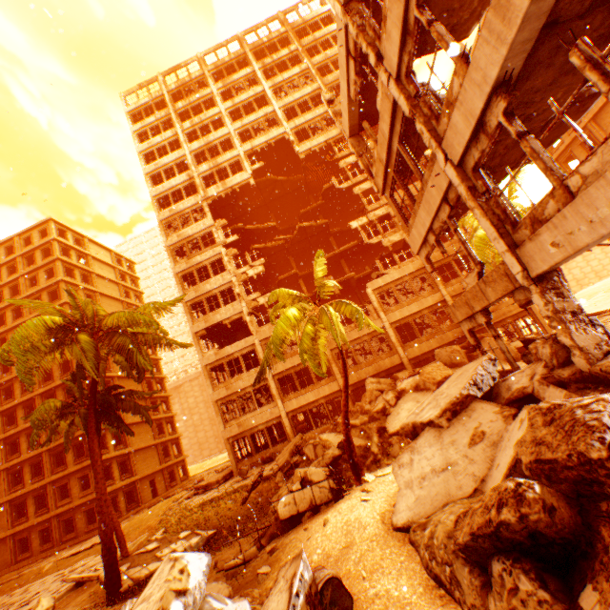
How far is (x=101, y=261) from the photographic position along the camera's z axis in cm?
4503

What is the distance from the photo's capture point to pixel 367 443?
14.2 m

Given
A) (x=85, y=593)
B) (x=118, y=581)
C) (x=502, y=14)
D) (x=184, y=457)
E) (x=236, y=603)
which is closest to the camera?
(x=236, y=603)

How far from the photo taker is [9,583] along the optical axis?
2270 centimetres

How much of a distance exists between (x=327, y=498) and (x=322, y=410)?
71.1 ft

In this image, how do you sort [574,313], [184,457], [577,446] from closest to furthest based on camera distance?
[577,446], [574,313], [184,457]

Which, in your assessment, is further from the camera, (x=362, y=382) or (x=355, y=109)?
(x=362, y=382)

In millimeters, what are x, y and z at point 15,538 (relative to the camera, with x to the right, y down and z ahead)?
(-28320, 22814, 29859)

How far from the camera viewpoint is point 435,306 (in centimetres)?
2345

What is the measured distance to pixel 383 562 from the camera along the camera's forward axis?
5332 mm

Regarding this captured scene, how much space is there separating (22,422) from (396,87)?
148ft

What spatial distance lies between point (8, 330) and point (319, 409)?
123ft

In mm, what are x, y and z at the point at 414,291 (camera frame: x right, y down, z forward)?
(8587, -1087, 24000)

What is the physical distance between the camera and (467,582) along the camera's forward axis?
12.6 ft

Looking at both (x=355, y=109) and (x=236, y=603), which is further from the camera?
(x=355, y=109)

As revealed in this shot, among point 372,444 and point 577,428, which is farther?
point 372,444

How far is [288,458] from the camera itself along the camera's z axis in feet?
51.3

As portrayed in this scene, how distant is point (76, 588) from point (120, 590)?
24.3ft

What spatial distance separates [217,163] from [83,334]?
75.2 ft

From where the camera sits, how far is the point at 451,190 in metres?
7.80

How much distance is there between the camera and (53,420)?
44.4 ft

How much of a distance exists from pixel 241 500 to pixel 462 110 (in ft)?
57.2

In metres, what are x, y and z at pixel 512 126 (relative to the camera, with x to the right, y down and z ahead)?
(3.55, -3.06, 5.23)
